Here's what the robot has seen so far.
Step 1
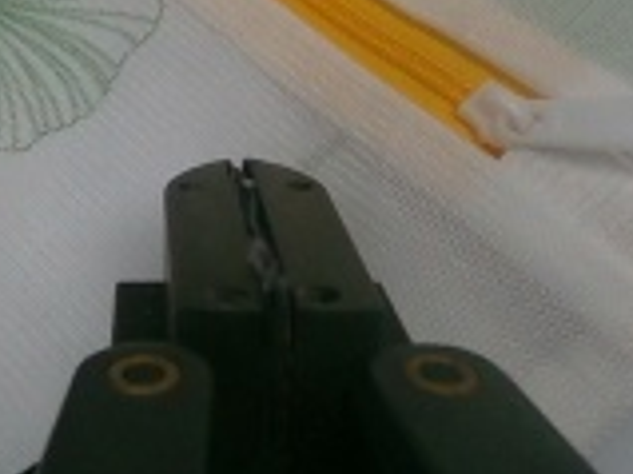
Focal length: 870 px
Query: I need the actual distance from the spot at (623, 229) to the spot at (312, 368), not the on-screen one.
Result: 53 mm
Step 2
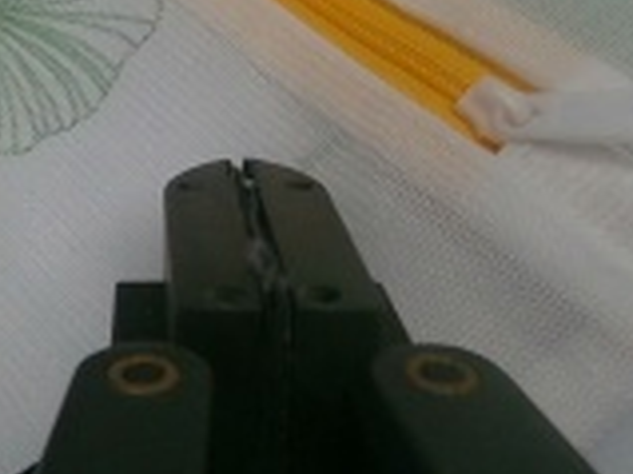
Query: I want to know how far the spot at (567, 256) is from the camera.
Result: 110 mm
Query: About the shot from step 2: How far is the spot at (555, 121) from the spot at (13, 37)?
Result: 78 mm
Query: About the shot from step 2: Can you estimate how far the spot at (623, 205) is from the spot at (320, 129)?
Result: 38 mm
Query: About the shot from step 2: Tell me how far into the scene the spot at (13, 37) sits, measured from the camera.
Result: 126 mm
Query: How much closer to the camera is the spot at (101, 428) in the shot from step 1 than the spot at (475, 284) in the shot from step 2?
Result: 51 mm
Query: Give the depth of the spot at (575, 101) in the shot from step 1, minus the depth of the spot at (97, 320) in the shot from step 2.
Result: 20 mm
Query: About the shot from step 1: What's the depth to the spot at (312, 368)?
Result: 75 mm
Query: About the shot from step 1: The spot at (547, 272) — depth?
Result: 111 mm
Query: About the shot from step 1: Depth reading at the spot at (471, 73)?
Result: 121 mm
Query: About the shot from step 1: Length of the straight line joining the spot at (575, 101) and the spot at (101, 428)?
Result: 82 mm
